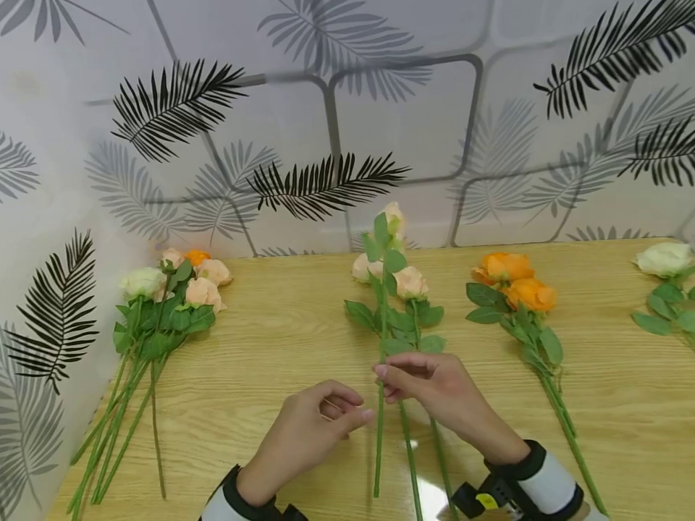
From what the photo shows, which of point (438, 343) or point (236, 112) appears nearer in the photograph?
point (236, 112)

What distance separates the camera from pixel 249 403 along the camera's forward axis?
0.557m

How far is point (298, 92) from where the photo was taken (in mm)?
497

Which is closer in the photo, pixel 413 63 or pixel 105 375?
pixel 413 63

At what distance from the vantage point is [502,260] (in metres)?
0.667

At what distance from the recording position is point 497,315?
2.091 feet

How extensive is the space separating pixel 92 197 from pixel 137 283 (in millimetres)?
179

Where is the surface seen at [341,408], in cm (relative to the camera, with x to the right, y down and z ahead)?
(-0.8, 19.2, 43.9)

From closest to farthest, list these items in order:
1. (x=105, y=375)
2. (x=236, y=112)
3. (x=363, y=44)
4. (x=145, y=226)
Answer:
(x=363, y=44) < (x=236, y=112) < (x=105, y=375) < (x=145, y=226)

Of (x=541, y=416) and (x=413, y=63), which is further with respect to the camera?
(x=541, y=416)

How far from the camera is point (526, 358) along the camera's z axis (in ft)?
1.860

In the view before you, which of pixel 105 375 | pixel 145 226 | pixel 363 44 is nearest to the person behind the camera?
pixel 363 44

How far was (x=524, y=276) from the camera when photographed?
644mm

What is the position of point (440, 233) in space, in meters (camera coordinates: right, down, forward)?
(0.175, -0.056, 0.725)

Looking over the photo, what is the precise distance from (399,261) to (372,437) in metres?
0.270

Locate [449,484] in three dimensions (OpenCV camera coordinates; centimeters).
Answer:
(12.2, 29.9, 46.3)

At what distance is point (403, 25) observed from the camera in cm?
44.1

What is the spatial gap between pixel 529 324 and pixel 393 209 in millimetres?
289

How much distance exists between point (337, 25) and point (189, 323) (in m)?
0.544

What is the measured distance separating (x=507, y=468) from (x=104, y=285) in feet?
2.073

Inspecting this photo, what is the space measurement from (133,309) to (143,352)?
9.1 centimetres

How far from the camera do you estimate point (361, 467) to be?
0.485 meters

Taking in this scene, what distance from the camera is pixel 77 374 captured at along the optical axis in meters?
0.507
